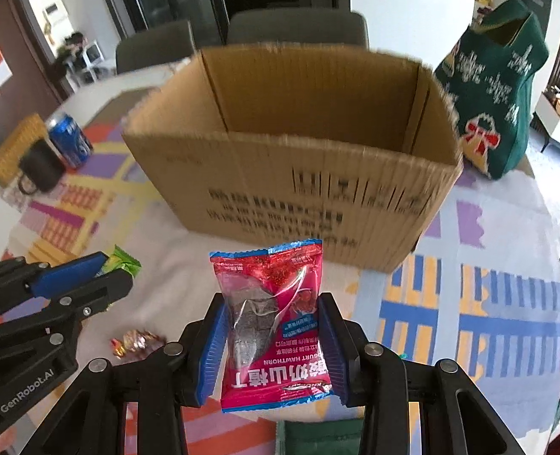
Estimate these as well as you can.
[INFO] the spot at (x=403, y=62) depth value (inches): 7
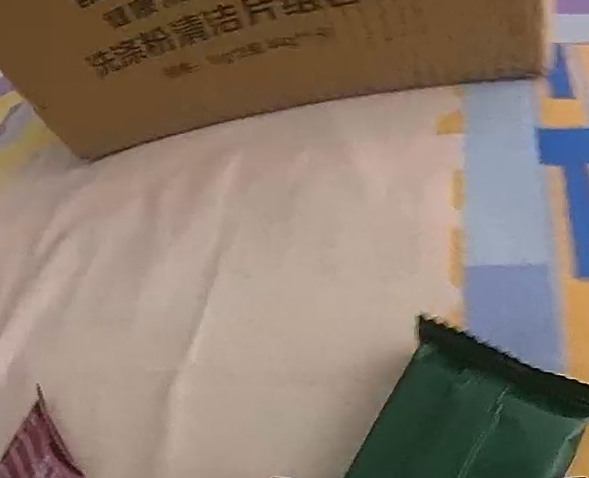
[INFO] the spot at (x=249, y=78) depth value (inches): 8
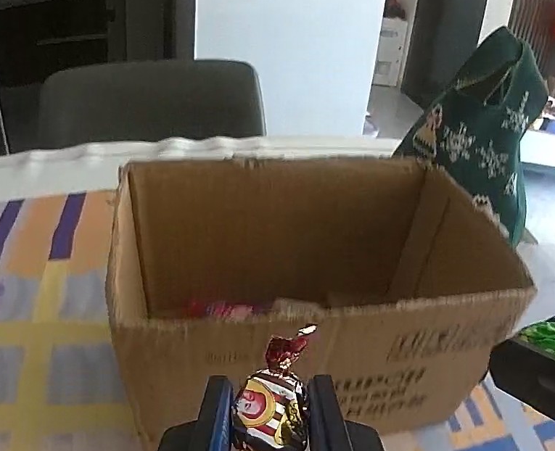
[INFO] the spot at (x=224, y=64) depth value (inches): 27
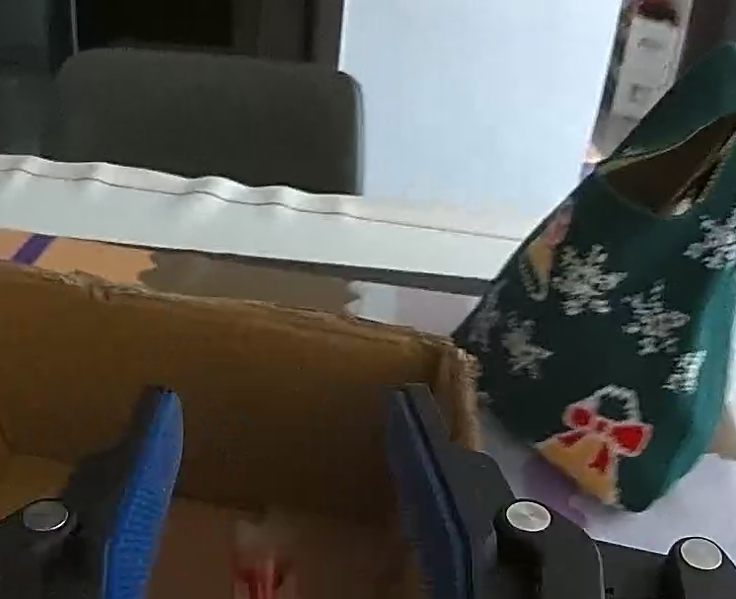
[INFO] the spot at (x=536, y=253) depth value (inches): 13
